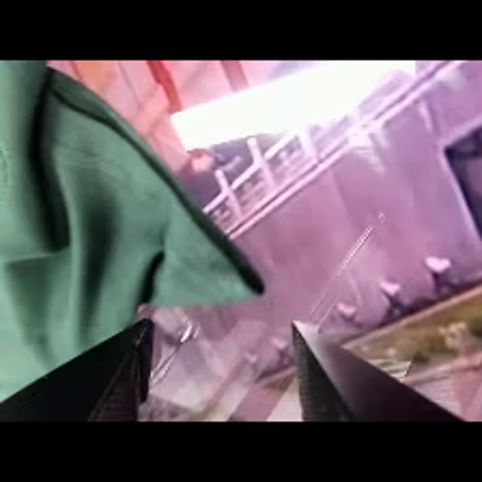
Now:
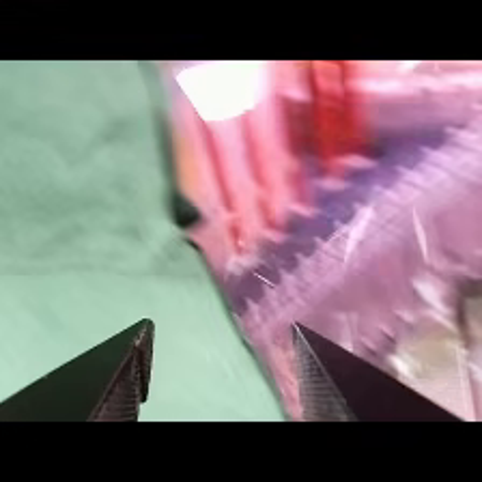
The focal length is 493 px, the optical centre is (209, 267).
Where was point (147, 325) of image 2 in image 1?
on the gripper
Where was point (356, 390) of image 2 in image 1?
on the gripper
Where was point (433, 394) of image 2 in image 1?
[442, 228]
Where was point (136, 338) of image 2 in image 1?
on the gripper
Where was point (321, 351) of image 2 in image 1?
on the gripper
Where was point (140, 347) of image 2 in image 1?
on the gripper
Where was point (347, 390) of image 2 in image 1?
on the gripper
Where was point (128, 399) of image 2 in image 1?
on the gripper
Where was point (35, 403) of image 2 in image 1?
on the gripper
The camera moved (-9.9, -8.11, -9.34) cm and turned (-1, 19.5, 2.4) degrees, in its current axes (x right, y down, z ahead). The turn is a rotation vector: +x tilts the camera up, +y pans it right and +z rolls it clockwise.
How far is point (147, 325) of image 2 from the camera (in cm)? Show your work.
In image 1: it moves with the camera, so can't triangulate
Depth by eye ≈ 15.8 cm
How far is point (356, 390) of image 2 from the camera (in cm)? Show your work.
In image 1: it moves with the camera, so can't triangulate
Depth by eye ≈ 11.4 cm
